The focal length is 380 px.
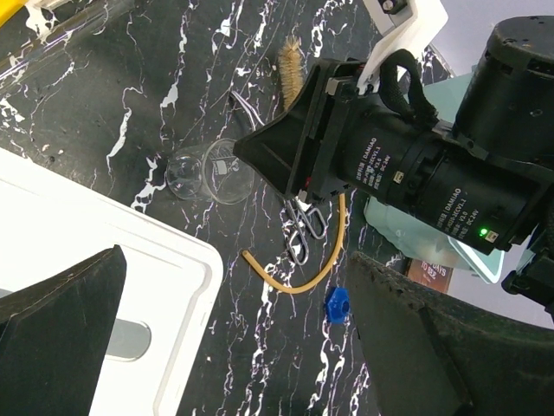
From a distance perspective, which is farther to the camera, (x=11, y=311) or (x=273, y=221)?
(x=273, y=221)

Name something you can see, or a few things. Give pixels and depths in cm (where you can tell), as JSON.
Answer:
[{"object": "tan tube", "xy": [302, 289], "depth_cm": 50.0}, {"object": "glass tube", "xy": [25, 61]}]

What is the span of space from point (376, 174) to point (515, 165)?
72 millimetres

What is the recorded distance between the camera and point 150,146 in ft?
1.127

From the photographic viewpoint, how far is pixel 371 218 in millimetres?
605

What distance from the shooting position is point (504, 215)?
0.677 feet

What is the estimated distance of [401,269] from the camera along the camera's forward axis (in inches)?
27.78

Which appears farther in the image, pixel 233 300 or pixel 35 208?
pixel 233 300

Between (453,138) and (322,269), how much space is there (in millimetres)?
351

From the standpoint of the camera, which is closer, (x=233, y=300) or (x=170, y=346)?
(x=170, y=346)

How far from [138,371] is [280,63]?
367 mm

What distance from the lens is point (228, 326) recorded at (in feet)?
1.370

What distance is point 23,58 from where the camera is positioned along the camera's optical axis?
10.46 inches

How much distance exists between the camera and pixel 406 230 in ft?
1.868

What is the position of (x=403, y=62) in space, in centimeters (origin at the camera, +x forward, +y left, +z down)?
(22.0, -7.1, -8.2)

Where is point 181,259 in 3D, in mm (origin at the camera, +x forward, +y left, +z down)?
(359, 94, 50)

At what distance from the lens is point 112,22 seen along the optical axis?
1.031 feet

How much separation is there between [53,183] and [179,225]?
0.418 feet
